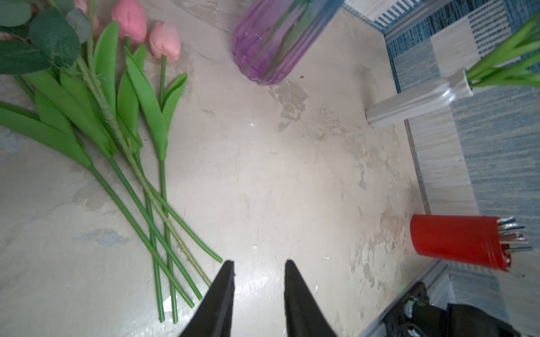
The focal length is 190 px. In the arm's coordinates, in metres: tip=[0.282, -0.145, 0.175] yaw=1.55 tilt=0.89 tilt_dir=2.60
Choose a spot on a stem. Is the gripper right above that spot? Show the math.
Stem: pixel (92, 170)
Spot straight below the gripper: (261, 270)
Offset right in the image ~ -0.101 m
Offset up in the image ~ 0.068 m
Image right, in the arm's axes = (cos(yaw), sin(yaw)) = (cos(1.55), sin(1.55)) = (0.021, 1.000)
Image up, in the arm's axes = (-sin(yaw), cos(yaw)) = (-1.000, 0.021)
Move = offset right * image right + offset up * image up = -0.101 * (0.021, 1.000) + 0.068 * (-1.000, 0.021) = (-0.070, -0.100) m
Target = tip + move = (0.282, -0.145) + (-0.070, -0.100) = (0.212, -0.245) m
Distance to move = sqrt((-0.070)**2 + (-0.100)**2) = 0.122 m
Lined up (within 0.02 m)? 0.122 >= 0.02, so no
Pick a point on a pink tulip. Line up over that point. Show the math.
Pink tulip: pixel (164, 39)
Spot straight below the gripper: (261, 270)
Offset right in the image ~ -0.059 m
Offset up in the image ~ 0.216 m
Image right, in the arm's axes = (cos(yaw), sin(yaw)) = (cos(1.55), sin(1.55)) = (0.021, 1.000)
Image up, in the arm's axes = (-sin(yaw), cos(yaw)) = (-1.000, 0.021)
Move = offset right * image right + offset up * image up = -0.059 * (0.021, 1.000) + 0.216 * (-1.000, 0.021) = (-0.217, -0.054) m
Target = tip + move = (0.282, -0.145) + (-0.217, -0.054) = (0.065, -0.199) m
Distance to move = sqrt((-0.217)**2 + (-0.054)**2) = 0.224 m
Lined up to begin with (within 0.02 m)? 0.224 >= 0.02, so no
